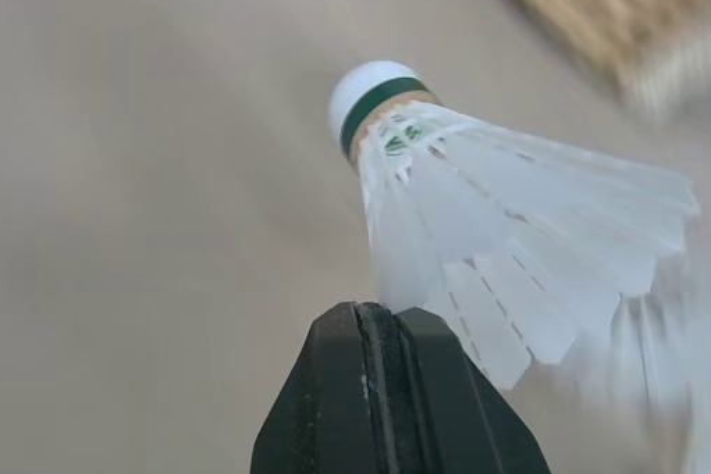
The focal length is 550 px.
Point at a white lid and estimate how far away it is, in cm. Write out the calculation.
Position in the image: (372, 74)
Edge pixels: (329, 118), (397, 64)
Size in pixels = √((397 - 329)² + (118 - 64)²) = 87 px
True size ≈ 2.1 cm
Distance from the camera = focal length × true size / size in pixels = 550 × 2.1 / 87 = 13.3 cm
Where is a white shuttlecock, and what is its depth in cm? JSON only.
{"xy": [554, 238], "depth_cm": 12.5}
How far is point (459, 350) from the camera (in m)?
0.073
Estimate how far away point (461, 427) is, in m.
0.061
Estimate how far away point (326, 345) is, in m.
0.072
